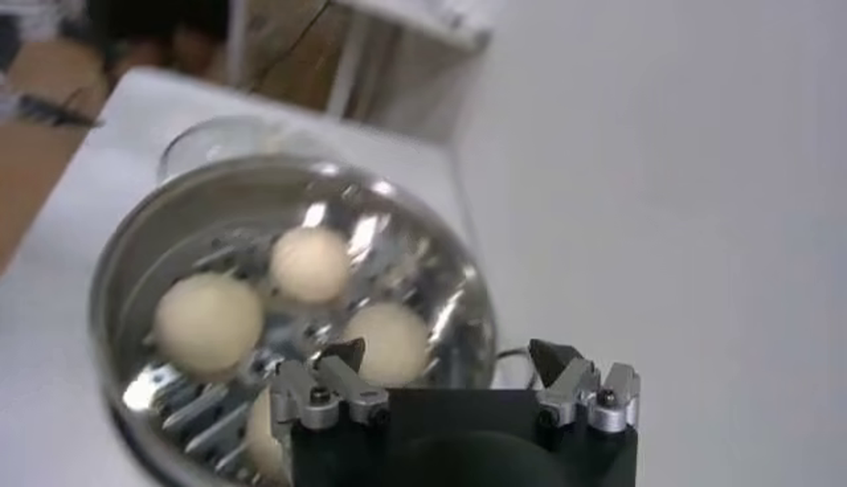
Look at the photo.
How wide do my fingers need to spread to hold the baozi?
About 7.5 cm

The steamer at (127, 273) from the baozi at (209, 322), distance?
About 7.2 cm

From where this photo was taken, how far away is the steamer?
About 32.1 cm

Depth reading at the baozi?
About 31.8 cm

